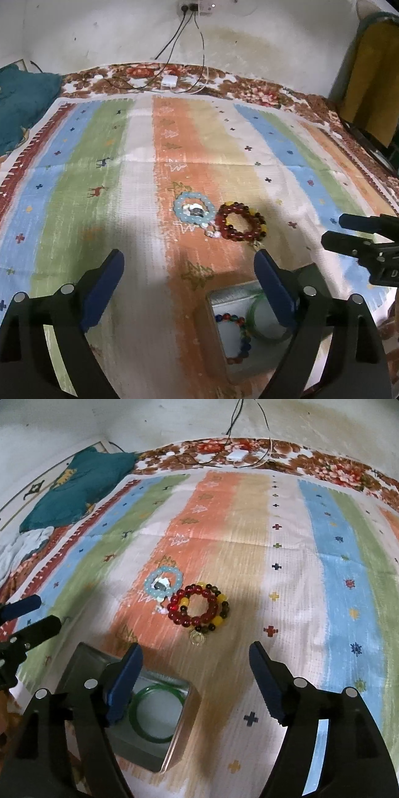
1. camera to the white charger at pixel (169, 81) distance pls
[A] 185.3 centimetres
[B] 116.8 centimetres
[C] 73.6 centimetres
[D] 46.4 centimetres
[C] 73.6 centimetres
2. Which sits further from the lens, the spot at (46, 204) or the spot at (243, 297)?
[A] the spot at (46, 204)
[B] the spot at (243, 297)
[A] the spot at (46, 204)
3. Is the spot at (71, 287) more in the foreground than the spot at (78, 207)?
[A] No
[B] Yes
[B] Yes
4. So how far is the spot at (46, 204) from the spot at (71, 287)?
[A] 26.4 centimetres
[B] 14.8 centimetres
[A] 26.4 centimetres
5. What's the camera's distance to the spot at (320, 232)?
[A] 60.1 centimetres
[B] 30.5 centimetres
[B] 30.5 centimetres
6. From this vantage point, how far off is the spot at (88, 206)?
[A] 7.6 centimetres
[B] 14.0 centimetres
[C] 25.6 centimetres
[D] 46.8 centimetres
[C] 25.6 centimetres
